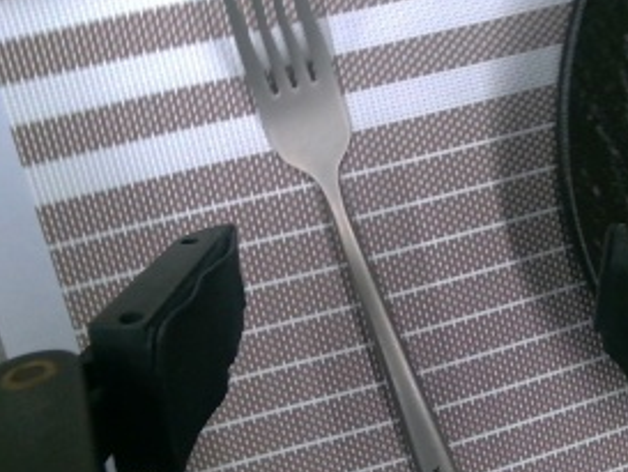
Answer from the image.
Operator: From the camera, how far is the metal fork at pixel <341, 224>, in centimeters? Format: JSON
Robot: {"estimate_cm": 14.7}
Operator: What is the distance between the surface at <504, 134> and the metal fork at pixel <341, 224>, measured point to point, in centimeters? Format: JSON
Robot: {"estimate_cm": 5.7}
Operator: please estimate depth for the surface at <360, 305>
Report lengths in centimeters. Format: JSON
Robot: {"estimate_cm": 15.1}
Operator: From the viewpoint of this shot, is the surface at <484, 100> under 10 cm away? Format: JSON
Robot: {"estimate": false}
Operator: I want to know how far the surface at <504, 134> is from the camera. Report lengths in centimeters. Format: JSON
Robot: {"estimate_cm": 14.6}
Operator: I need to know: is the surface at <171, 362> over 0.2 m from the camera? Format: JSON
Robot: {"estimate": false}
